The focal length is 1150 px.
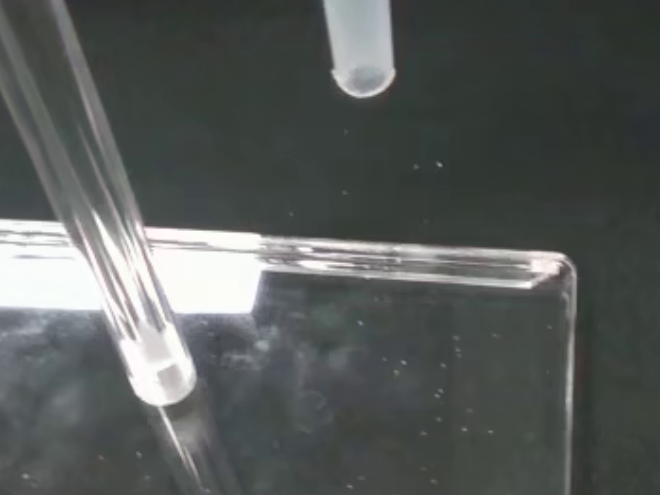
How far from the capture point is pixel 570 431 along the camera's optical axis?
0.272 meters

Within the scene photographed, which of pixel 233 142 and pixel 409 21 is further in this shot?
pixel 409 21

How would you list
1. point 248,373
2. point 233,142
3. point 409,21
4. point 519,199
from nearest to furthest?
point 248,373
point 519,199
point 233,142
point 409,21

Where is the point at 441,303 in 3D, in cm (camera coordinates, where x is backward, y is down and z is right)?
(-29.8, 1.4, 2.9)

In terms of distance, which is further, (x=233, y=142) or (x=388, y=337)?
(x=233, y=142)

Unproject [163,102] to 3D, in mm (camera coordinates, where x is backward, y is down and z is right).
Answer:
(-360, -45, -52)

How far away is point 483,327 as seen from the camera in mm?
292

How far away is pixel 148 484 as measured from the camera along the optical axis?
0.271 metres

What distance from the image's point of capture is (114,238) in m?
0.237

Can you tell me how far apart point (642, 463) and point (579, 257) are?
0.062 metres

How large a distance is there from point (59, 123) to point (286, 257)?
0.116 meters

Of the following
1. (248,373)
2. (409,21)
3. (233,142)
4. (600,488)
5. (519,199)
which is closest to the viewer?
(600,488)

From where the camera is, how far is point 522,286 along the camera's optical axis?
299mm

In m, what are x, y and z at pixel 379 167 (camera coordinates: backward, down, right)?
(-0.334, -0.023, 0.014)

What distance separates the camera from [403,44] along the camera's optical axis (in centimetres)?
36.6

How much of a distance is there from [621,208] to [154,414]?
0.447ft

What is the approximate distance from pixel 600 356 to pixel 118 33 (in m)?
0.194

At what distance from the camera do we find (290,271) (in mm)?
309

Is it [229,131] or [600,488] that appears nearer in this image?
[600,488]

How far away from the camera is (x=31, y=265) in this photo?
318 mm

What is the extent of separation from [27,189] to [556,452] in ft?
0.564

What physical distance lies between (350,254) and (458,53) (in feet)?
0.283

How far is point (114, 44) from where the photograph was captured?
38.0 centimetres
